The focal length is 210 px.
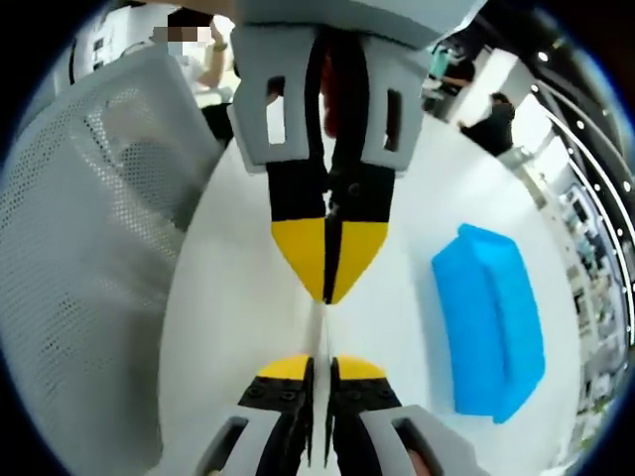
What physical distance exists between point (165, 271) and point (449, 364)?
24.5 cm

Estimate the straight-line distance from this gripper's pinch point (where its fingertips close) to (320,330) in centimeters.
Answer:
1.3

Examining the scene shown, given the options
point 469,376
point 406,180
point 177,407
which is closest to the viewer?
point 177,407

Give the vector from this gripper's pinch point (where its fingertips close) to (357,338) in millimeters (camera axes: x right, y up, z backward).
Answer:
(22, 1, -11)

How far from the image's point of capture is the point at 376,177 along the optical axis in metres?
0.076

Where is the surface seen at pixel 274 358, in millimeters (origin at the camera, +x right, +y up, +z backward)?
(-28, -66, -118)

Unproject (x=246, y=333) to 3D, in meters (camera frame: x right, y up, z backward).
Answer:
(-0.046, -0.052, -0.121)

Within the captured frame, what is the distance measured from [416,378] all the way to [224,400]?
13.7 centimetres

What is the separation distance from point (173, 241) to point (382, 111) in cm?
16.8

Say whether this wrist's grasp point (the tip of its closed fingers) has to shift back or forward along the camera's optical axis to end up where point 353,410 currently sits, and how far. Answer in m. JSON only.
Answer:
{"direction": "back", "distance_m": 0.067}

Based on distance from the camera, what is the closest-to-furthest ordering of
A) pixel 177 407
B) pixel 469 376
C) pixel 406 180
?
pixel 177 407 < pixel 469 376 < pixel 406 180

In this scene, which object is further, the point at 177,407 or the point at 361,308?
the point at 361,308

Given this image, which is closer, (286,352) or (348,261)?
(348,261)

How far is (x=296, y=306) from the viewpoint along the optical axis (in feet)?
0.454

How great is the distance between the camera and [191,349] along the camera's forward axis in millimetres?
106

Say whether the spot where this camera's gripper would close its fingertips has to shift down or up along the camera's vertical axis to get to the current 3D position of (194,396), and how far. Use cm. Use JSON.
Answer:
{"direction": "down", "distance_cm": 2.8}

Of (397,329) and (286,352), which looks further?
(397,329)

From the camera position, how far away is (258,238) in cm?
15.6

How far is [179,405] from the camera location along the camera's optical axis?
84mm

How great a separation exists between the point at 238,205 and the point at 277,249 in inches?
2.11

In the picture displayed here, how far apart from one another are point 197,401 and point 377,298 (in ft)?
0.486

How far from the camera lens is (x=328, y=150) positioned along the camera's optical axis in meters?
0.238

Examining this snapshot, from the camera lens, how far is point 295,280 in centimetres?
14.8

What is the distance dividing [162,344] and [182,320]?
0.023 metres

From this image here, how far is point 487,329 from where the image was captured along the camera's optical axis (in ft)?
0.363

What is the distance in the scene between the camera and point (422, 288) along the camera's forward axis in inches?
6.75

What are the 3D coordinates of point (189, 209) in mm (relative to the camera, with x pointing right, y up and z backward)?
(-120, 39, -164)
